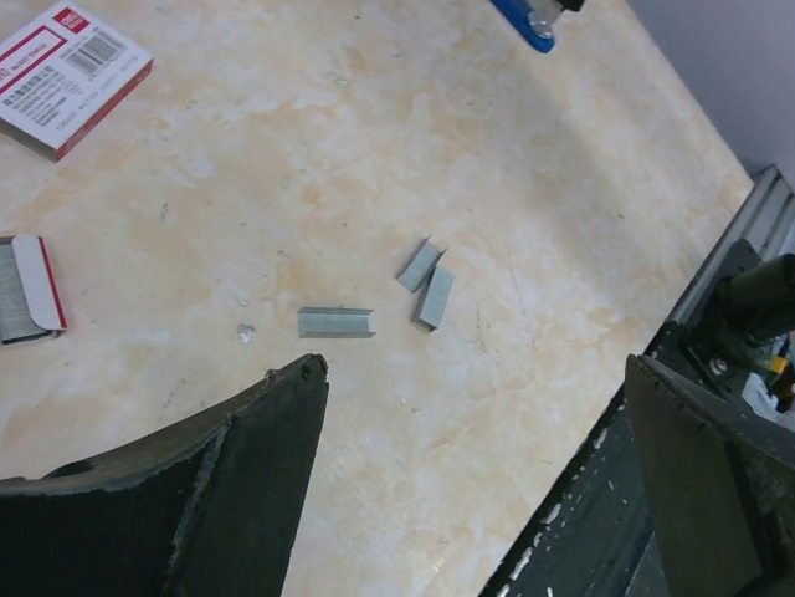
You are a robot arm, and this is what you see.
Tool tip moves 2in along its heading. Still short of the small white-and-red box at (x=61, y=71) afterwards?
Yes
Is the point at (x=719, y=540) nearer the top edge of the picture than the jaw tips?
No.
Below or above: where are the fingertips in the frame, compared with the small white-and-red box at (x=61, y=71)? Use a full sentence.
The fingertips appear below the small white-and-red box at (x=61, y=71) in the frame.
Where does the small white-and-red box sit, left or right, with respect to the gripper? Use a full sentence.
To reach the small white-and-red box, the hand has to go left.
